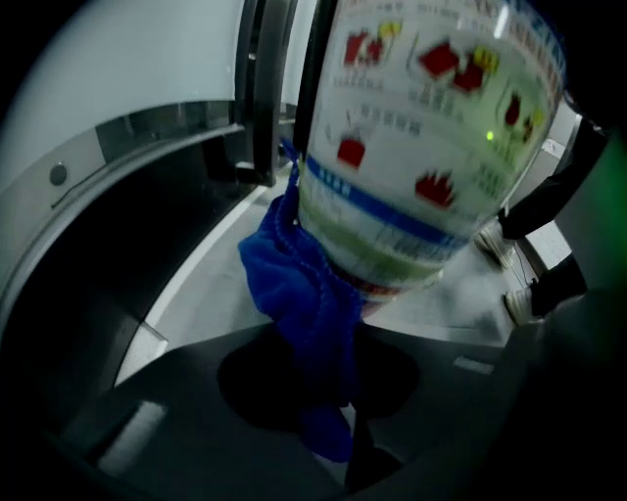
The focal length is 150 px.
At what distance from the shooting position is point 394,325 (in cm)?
18.6

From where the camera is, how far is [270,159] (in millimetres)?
257

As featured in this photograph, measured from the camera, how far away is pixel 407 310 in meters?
0.204

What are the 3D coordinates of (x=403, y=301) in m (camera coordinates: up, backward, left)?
(-0.088, -0.212, -0.147)

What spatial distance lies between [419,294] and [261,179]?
384mm

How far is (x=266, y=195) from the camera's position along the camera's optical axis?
35.5 cm

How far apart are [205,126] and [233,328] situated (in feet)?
1.034

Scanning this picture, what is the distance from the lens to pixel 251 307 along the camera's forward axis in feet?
0.624

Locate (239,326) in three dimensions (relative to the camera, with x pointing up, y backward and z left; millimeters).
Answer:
(-105, -172, 98)

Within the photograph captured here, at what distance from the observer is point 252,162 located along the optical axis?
0.263m

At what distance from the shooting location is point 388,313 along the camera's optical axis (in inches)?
7.78

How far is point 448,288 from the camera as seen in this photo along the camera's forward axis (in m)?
0.244

